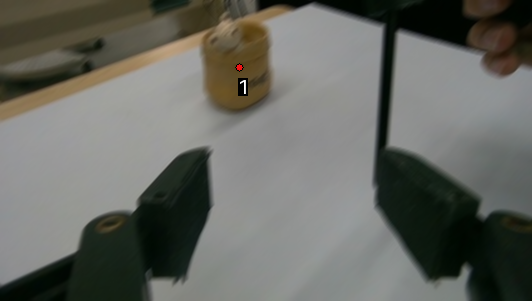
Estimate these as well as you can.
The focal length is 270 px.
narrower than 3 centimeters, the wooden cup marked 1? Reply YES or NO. NO
